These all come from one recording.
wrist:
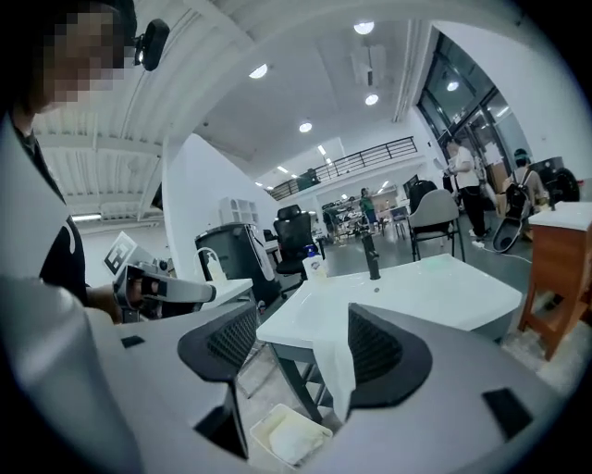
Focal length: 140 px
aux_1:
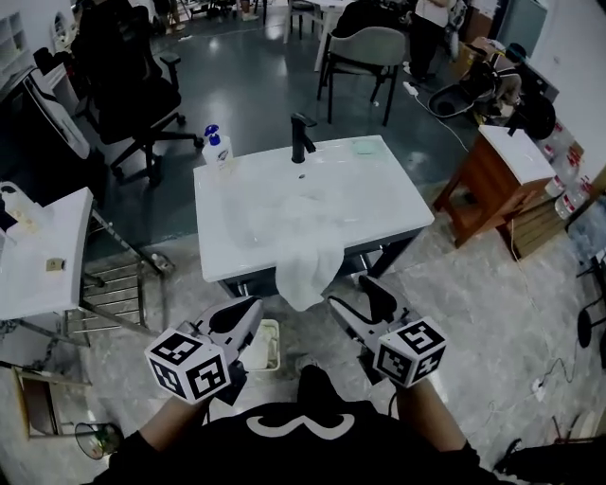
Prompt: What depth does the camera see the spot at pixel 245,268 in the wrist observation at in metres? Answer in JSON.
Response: {"value_m": 1.43}

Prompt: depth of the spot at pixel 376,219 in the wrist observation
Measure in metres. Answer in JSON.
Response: {"value_m": 4.04}

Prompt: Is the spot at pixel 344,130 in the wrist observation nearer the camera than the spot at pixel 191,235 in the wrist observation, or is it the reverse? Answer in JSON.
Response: {"value": "spot at pixel 191,235 in the wrist observation"}

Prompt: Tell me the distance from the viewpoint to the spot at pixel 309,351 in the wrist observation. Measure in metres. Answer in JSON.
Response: {"value_m": 0.30}

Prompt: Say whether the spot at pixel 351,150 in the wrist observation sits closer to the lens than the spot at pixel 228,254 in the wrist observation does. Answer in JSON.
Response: {"value": false}

